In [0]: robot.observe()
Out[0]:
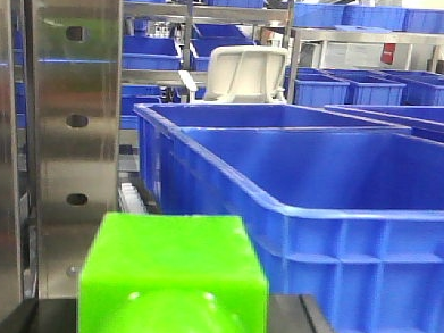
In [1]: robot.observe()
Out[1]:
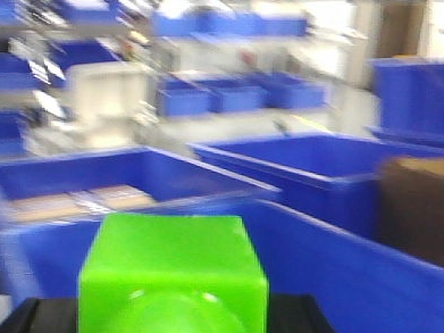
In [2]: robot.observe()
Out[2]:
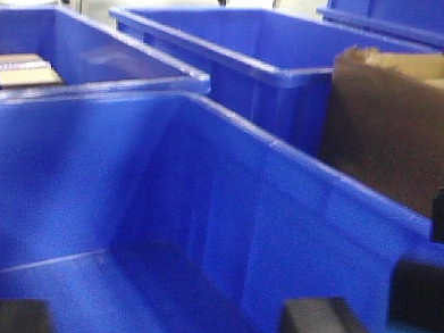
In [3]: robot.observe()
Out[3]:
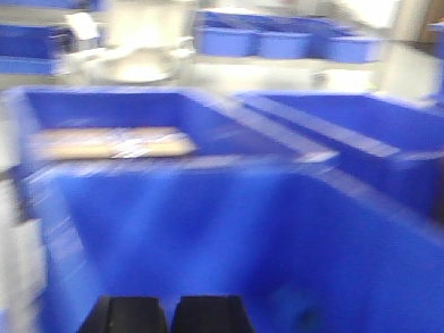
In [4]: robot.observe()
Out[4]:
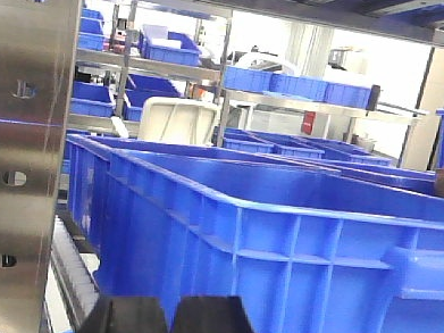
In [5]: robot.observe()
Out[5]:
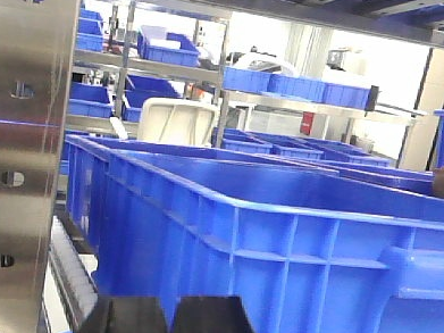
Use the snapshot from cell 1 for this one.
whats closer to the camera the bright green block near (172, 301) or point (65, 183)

The bright green block near (172, 301), I think.

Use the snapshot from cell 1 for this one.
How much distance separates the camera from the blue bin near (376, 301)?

It's 0.542 m away.

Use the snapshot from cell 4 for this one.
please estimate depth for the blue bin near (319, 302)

Looks like 0.342 m.

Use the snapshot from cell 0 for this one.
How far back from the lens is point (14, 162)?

It's about 0.298 m away.

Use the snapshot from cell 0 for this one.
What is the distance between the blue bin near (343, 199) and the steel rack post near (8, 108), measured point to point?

I get 0.593 m.

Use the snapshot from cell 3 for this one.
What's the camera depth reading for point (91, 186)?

Looks like 0.547 m.

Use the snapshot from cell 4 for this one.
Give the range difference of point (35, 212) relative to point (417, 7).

Looks like -0.920 m.

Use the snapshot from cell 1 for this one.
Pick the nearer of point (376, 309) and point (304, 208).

The closer one is point (376, 309).

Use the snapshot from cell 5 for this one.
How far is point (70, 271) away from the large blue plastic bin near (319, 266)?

approx 0.377 m

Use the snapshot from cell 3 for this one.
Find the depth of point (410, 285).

Point (410, 285) sits about 0.523 m away.

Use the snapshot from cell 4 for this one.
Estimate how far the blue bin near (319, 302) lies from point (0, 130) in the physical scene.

I'd say 0.207 m.

